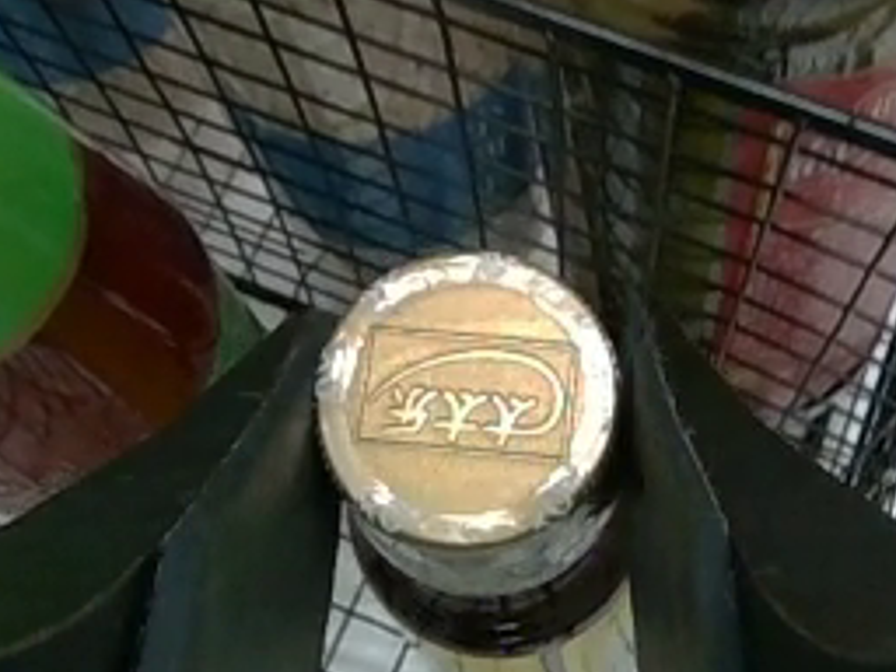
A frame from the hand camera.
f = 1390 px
Q1. need width of the shaker lid at pixel (470, 369)
a: 6 mm
b: 12 mm
c: 3 mm
d: 25 mm
A1. d

Q2. What's the depth to the shaker lid at pixel (470, 369)?
a: 121 mm
b: 201 mm
A2. a

